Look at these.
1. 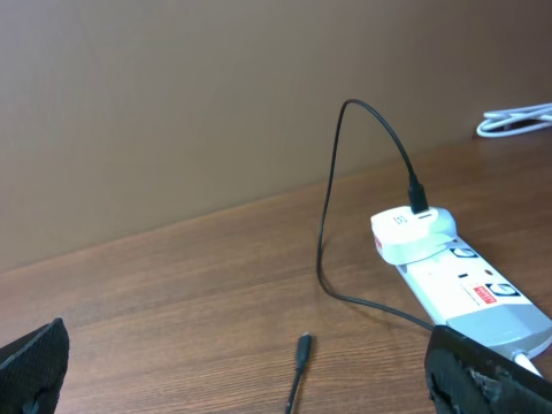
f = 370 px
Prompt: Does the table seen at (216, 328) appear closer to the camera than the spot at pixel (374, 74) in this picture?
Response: Yes.

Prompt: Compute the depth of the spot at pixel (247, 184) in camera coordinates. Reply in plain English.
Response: The depth is 627 millimetres.

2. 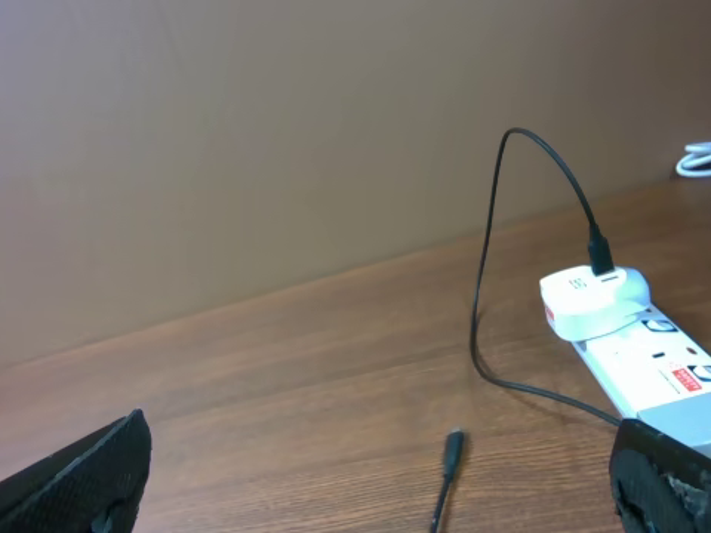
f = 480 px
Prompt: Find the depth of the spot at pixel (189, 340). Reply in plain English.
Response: Depth: 620 millimetres.

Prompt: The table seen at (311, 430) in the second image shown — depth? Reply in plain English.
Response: Maybe 390 millimetres.

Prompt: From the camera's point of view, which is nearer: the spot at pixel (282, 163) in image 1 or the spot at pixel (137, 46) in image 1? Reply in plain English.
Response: It looks like the spot at pixel (137, 46) in image 1 is nearer.

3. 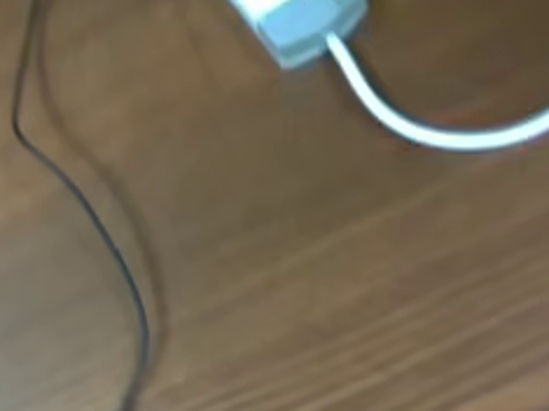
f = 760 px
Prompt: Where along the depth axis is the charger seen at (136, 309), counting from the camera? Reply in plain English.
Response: Roughly 441 millimetres.

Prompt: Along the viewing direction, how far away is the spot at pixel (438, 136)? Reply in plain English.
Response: Maybe 440 millimetres.

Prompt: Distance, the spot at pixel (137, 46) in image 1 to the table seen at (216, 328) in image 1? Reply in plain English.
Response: I'd say 409 millimetres.

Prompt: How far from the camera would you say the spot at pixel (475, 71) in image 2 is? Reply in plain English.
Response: The camera is 532 millimetres from the spot at pixel (475, 71) in image 2.

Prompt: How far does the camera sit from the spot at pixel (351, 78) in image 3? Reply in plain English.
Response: Maybe 461 millimetres.

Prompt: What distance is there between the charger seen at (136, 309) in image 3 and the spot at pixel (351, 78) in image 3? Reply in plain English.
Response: Close to 185 millimetres.

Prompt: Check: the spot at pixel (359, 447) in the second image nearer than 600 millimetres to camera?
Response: Yes.

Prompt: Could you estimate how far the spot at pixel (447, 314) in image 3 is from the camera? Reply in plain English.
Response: 410 millimetres, roughly.

